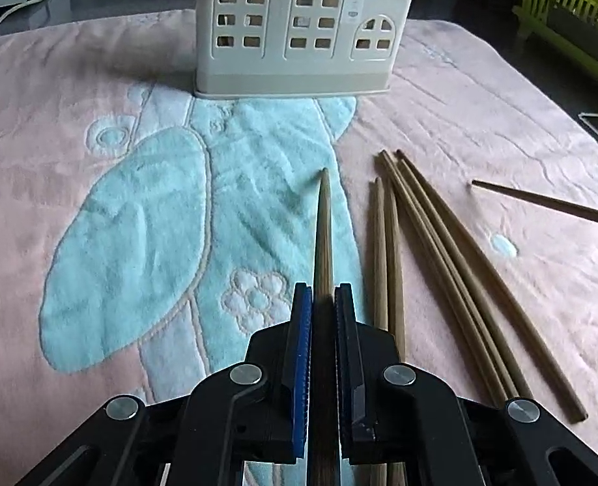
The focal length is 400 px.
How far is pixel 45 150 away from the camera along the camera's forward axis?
0.261 metres

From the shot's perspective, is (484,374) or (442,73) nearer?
(484,374)

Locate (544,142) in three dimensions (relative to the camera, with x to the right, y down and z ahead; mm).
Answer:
(261, -101, 360)

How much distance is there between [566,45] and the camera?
593 mm

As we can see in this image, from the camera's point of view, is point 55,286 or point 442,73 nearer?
point 55,286

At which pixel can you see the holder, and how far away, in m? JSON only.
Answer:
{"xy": [303, 27], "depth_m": 0.300}

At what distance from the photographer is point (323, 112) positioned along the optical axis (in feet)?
1.115

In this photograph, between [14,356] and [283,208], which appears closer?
[14,356]

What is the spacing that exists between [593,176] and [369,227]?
11.02 inches

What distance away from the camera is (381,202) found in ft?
0.876

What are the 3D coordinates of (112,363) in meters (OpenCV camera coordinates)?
(-0.091, 0.060, 0.175)

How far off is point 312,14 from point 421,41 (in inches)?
11.33

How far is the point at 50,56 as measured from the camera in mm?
364

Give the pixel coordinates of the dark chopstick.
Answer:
[322,242]

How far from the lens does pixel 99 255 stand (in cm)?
21.2

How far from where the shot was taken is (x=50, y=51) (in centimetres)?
37.2

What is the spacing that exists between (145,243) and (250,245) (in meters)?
0.062

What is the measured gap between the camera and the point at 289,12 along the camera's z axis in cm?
28.6

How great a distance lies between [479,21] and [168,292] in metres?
0.877
